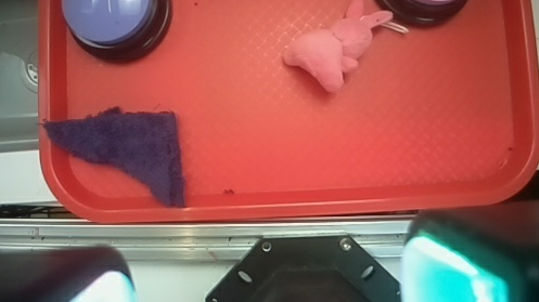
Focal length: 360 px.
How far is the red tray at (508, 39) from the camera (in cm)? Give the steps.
True size ≈ 40.9 cm
Opposite edges: (39, 49), (536, 49)
Apparent size = 536 - 39 = 497 px
Depth = focal length * true size / apparent size = 360 * 40.9 / 497 = 29.6 cm
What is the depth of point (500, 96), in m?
0.293
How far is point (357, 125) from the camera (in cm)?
29.1
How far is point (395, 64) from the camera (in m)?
0.293
